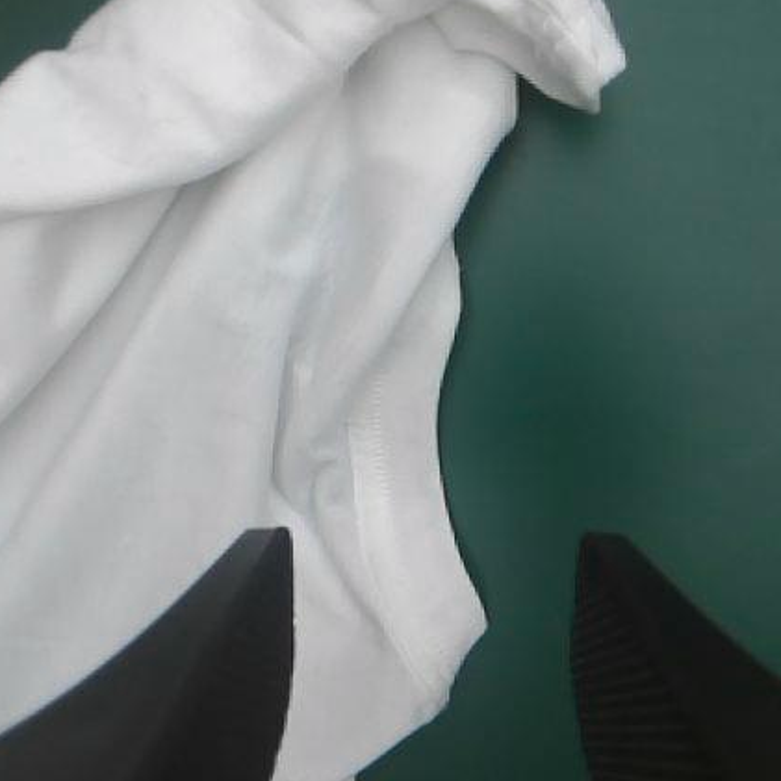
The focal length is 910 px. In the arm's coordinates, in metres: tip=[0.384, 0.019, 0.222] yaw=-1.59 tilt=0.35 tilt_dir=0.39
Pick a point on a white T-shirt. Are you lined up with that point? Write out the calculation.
White T-shirt: pixel (141, 325)
Where the gripper would land: (496, 449)
Error right in the picture ≈ -0.101 m
Error up in the picture ≈ 0.033 m
Picture right, in the arm's axes = (cos(yaw), sin(yaw)) = (cos(-1.59), sin(-1.59)) = (-0.019, -1.000)
Picture up, in the arm's axes = (-sin(yaw), cos(yaw)) = (1.000, -0.019)
Move = error right · picture right + error up · picture up = -0.101 · (-0.019, -1.000) + 0.033 · (1.000, -0.019) = (0.035, 0.100) m
Target = tip + move = (0.384, 0.019) + (0.035, 0.100) = (0.419, 0.119) m
Distance to move = √(0.035² + 0.100²) = 0.106 m
Lined up (within 0.02 m)? 0.106 ≥ 0.02, so no
